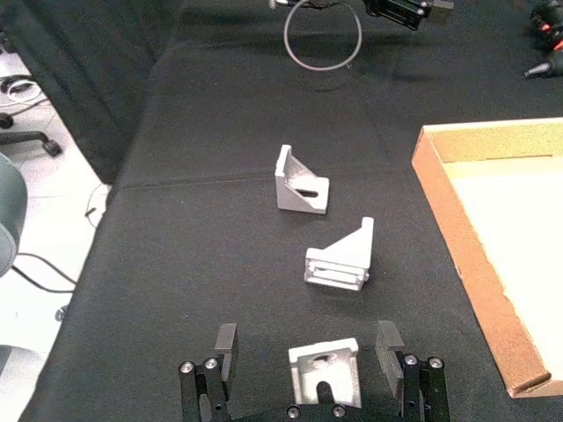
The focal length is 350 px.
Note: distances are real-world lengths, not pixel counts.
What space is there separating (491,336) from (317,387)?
0.381 feet

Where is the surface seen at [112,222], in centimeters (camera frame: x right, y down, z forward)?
(-13.6, 0.9, 27.9)

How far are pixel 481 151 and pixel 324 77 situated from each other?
19.6 centimetres

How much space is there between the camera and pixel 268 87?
15.80 inches

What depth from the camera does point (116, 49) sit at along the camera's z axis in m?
0.970

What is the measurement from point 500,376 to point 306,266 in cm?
13.2

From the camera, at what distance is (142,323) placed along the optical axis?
22.6 centimetres

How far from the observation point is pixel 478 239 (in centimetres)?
22.0

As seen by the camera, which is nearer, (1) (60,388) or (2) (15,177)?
(1) (60,388)

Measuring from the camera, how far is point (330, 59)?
1.445ft

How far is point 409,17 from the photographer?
31.8 cm

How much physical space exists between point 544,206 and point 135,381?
33.1cm

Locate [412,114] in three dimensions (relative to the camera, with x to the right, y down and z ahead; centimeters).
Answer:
(13.9, -10.3, 36.5)

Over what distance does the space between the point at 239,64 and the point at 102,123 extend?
2.844ft

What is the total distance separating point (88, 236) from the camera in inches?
44.38

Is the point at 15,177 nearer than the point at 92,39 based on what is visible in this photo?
Yes

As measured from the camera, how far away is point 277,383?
20.2 centimetres

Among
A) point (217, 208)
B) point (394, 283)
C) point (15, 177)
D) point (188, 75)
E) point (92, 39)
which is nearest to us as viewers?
point (394, 283)

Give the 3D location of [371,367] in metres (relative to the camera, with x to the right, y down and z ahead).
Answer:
(0.055, 0.094, 0.207)

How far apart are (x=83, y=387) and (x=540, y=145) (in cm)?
40.0

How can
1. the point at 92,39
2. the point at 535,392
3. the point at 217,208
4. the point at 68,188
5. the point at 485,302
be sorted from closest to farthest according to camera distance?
the point at 535,392 → the point at 485,302 → the point at 217,208 → the point at 92,39 → the point at 68,188

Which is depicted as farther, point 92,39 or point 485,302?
point 92,39

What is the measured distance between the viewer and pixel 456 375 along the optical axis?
20.4 cm
